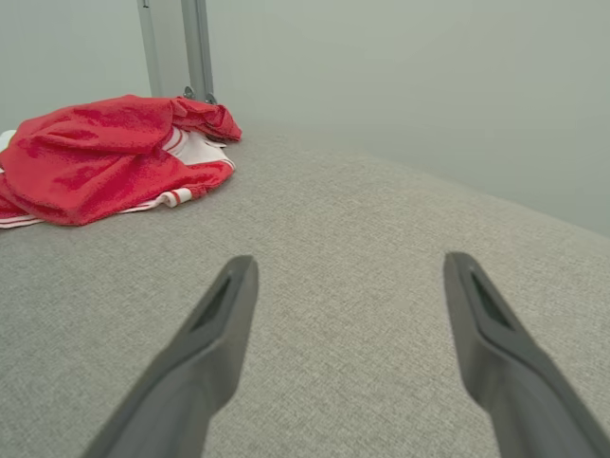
Let me know the depth of the point at x=394, y=151. Answer in a sentence. -> The camera is separated from the point at x=394, y=151 by 84.1 centimeters.
What's the depth of the point at x=55, y=34 in this frame? Answer in a sentence. -> The point at x=55, y=34 has a depth from the camera of 82.4 centimeters.
What's the front-to-back distance from the point at x=353, y=360 to the point at x=166, y=151, relative to the camera? Answer in a sentence. -> In this image, the point at x=166, y=151 is behind the point at x=353, y=360 by roughly 17.7 centimeters.
Is the point at x=309, y=294 more distant from the camera than 10 centimeters? True or false? -> true
Along the viewing direction, how far away is the point at x=597, y=276? Answer in a sentence. -> Seen from the camera, the point at x=597, y=276 lies at a depth of 31.2 centimeters.
